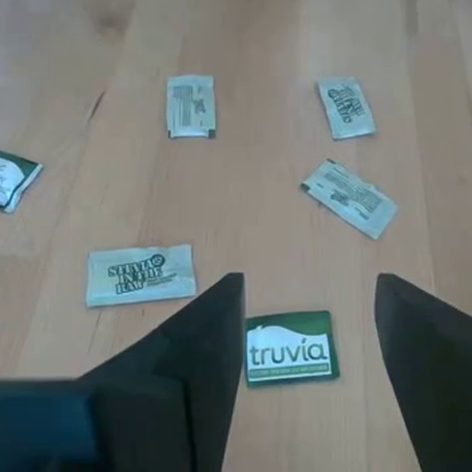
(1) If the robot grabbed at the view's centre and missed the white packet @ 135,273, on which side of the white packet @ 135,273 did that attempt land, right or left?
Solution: Right
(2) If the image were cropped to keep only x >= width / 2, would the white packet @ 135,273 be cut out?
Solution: Yes
